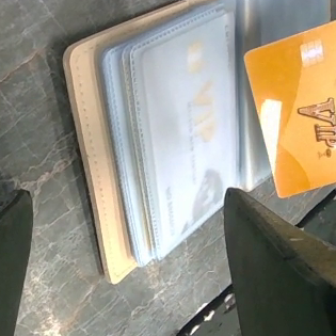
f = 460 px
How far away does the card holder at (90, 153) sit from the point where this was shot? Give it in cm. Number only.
15.6
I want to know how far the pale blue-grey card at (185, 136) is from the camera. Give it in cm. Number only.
18.7
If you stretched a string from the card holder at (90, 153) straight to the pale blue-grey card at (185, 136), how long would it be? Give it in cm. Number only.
4.5
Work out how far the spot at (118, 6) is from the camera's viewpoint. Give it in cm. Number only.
15.3
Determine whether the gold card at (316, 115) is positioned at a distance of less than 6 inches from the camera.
No.
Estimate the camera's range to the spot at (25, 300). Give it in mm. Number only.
171
